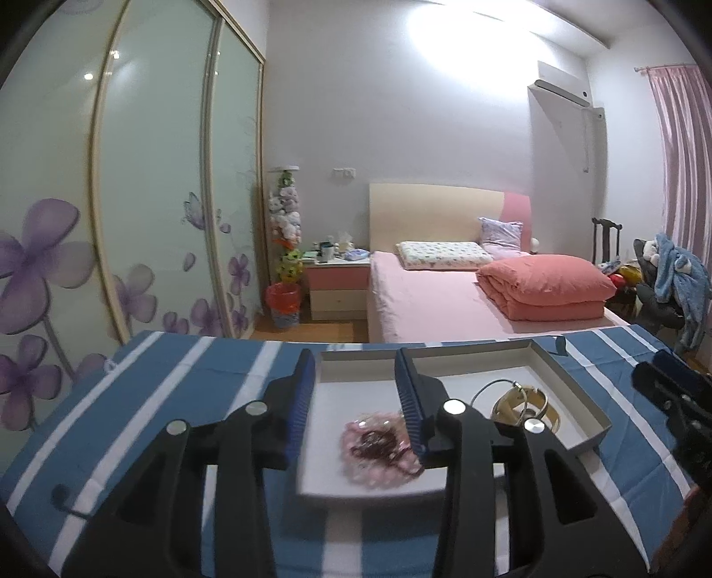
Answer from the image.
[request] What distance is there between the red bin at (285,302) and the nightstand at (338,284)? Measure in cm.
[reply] 40.9 cm.
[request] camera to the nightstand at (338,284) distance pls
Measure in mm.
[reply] 1986 mm.
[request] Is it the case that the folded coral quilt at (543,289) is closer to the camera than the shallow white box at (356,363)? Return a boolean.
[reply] False
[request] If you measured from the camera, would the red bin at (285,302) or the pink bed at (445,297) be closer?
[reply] The pink bed.
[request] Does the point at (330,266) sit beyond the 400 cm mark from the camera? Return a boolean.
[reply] False
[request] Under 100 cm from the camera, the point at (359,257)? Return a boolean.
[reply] False
